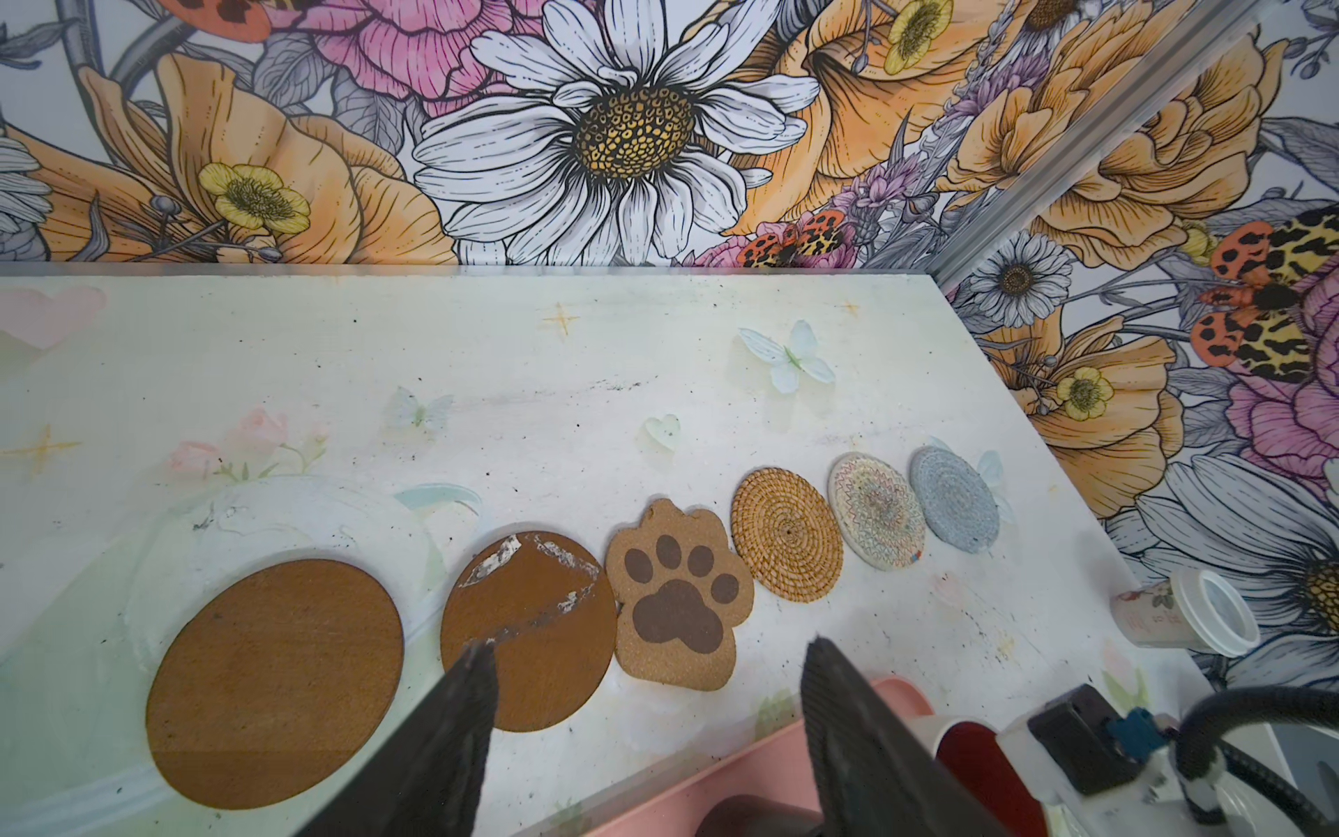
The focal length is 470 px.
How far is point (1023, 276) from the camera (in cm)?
66.1
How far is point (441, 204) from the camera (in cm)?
39.6
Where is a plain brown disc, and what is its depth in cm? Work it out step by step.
Location: (277, 671)
Edge pixels: (200, 610), (349, 759)
Span in pixels = sqrt((349 - 200)**2 + (759 - 610)**2) = 211 px
True span ~ 11.0 cm
Depth = focal length * true span / span in pixels = 470 * 11.0 / 211 = 24.5 cm
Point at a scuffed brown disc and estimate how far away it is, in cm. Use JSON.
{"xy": [531, 622], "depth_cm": 29.8}
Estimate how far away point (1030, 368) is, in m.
0.664
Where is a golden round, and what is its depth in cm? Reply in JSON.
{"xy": [786, 535], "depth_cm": 39.9}
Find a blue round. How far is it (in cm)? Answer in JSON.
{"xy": [953, 500], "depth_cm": 48.4}
